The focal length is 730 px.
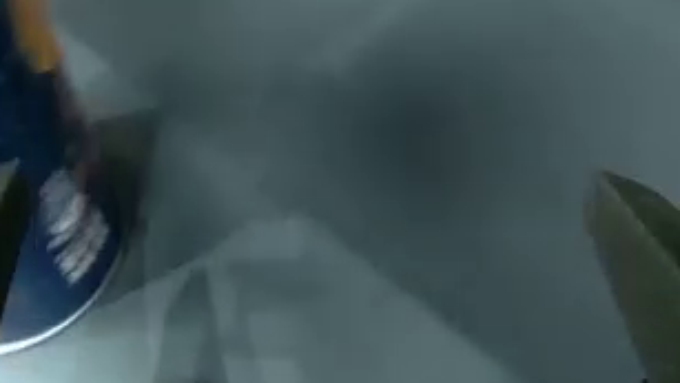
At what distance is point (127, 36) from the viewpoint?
0.820 ft

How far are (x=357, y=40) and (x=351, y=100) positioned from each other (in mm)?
26

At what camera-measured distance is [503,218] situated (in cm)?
21.6

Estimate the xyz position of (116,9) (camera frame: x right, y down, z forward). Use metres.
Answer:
(-0.079, -0.065, 0.257)

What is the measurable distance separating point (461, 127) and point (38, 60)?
135 millimetres

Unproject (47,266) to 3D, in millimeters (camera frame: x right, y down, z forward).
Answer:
(-69, 18, 170)

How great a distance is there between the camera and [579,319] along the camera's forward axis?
0.200 metres

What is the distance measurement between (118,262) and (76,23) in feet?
0.329

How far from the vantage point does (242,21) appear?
25.5 cm

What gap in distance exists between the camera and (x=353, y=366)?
0.618ft

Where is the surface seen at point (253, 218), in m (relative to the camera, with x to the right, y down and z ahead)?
(-0.024, 0.008, 0.211)

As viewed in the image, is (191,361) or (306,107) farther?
(306,107)

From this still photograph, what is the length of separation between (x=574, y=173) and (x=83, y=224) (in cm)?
14.2

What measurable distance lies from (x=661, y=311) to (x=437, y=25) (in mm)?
170

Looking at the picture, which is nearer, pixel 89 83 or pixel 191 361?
pixel 191 361

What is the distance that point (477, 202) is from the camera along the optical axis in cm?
21.8

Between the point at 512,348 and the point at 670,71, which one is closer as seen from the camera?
the point at 512,348

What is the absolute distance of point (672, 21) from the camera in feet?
0.861

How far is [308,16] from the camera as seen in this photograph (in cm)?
25.7

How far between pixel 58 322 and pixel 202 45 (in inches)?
4.23

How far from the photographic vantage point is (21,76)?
0.432 ft
